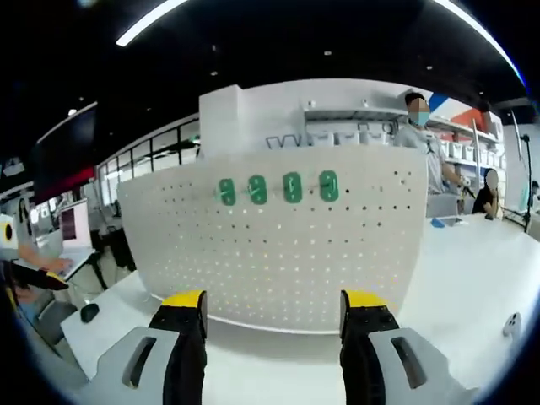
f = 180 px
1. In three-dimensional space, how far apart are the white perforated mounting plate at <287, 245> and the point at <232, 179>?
136 mm
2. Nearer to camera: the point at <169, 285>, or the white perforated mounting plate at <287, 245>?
the white perforated mounting plate at <287, 245>
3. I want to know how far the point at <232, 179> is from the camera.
275 mm
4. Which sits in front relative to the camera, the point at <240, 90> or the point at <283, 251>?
the point at <283, 251>
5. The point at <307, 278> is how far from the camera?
287 mm
